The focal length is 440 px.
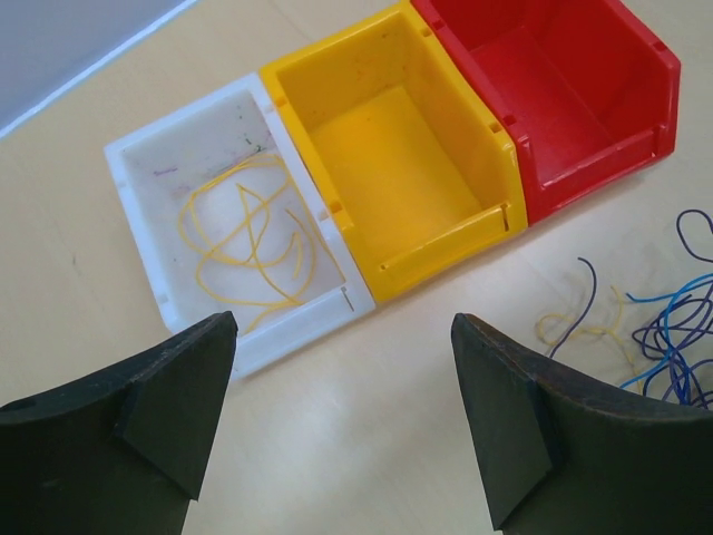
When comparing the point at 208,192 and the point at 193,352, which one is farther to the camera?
the point at 208,192

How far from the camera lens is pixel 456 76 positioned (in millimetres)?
288

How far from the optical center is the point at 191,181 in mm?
359

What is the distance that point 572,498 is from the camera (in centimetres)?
6.8

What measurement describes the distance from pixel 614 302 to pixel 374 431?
0.650ft

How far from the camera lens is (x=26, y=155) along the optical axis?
401 millimetres

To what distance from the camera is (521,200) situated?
11.53 inches

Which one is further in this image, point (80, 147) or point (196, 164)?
point (80, 147)

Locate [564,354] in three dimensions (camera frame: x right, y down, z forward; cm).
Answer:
(14.7, 5.8, 31.1)

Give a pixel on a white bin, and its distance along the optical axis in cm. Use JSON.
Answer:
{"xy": [134, 167], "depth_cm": 30.8}

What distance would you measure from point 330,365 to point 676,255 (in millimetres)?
270

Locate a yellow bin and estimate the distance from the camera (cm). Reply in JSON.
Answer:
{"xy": [496, 167], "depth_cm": 28.6}

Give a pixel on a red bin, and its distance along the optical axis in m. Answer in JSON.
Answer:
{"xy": [657, 88], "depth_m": 0.289}

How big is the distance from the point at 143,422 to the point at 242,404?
0.251m

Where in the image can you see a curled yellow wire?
(246, 239)

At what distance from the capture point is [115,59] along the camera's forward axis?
42.0cm

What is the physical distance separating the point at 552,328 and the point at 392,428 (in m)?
0.136

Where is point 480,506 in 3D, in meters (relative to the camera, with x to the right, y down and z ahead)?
(0.082, 0.157, 0.291)

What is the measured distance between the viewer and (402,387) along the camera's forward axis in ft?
1.036

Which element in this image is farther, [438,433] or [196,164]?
[196,164]

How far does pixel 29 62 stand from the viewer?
1.272 feet
